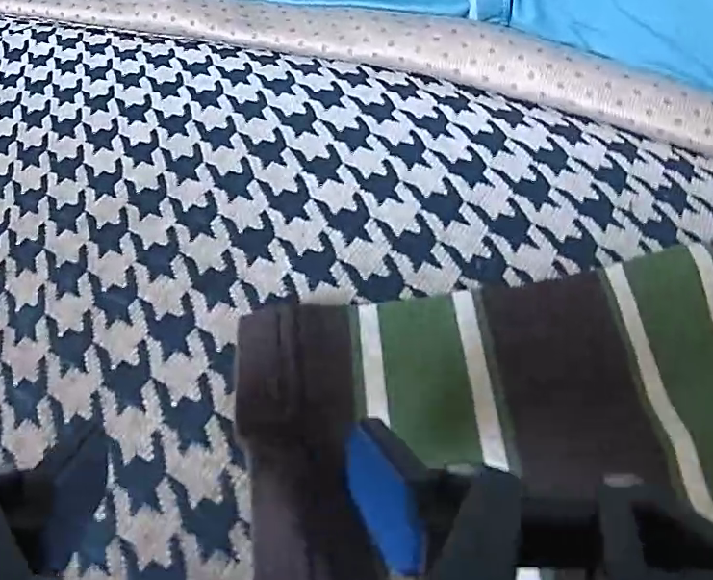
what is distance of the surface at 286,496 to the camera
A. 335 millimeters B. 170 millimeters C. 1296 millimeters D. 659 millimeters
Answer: B
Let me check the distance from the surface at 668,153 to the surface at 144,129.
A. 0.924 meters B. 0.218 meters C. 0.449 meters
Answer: B
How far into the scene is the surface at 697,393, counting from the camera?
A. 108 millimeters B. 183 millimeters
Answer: B
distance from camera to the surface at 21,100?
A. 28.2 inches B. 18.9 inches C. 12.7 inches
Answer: C
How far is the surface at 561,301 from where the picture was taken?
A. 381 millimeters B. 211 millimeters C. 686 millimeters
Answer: B
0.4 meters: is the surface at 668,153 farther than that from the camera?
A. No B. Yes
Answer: A
